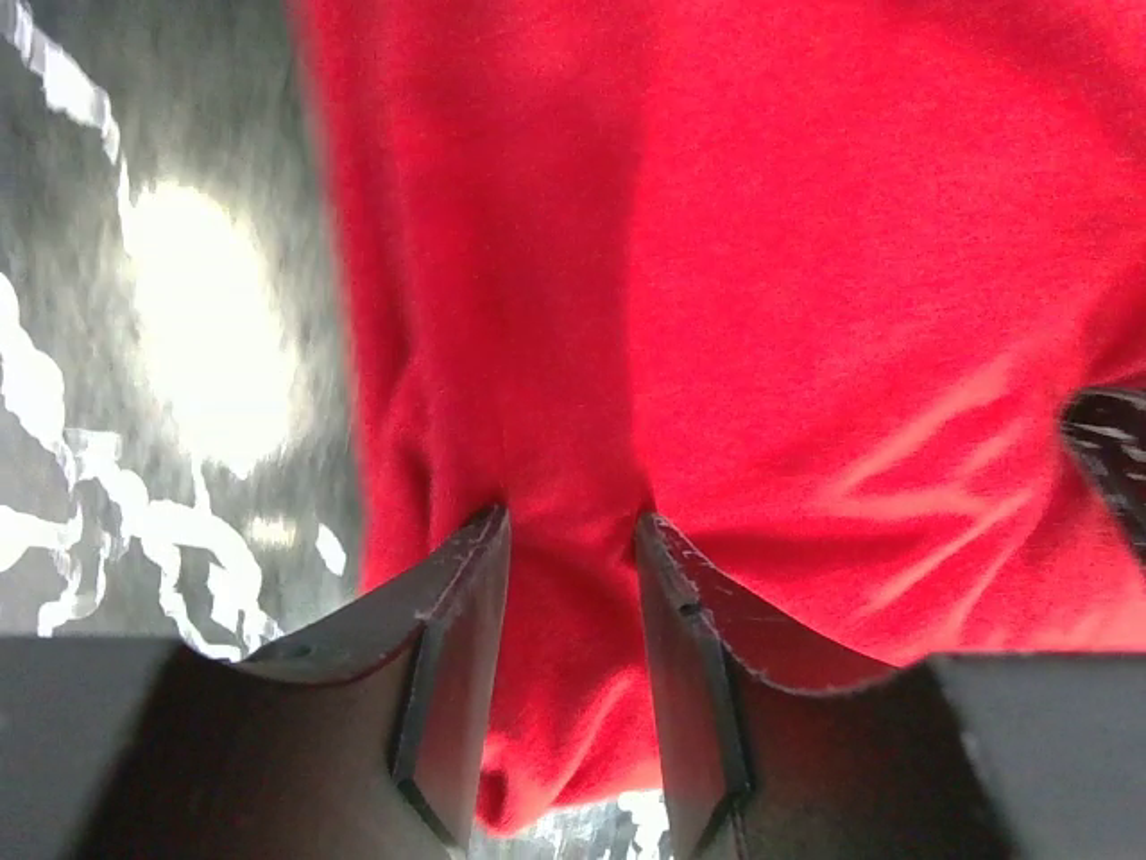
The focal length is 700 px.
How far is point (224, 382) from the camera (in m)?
0.13
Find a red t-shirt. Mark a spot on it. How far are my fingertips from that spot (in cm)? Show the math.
Where the fingertips would meet: at (566, 527), depth ≈ 14.9 cm
Red t-shirt: at (770, 269), depth ≈ 13.1 cm
Forward = object depth − fingertip depth = 13.1 − 14.9 = -1.8 cm
Right of the fingertips ≈ 3.9 cm
Down from the fingertips ≈ -5.1 cm
Straight-line distance = √(forward² + right² + down²) = √((-1.8)² + 3.9² + (-5.1)²) = 6.7 cm
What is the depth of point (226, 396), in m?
0.13
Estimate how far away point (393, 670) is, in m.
0.07
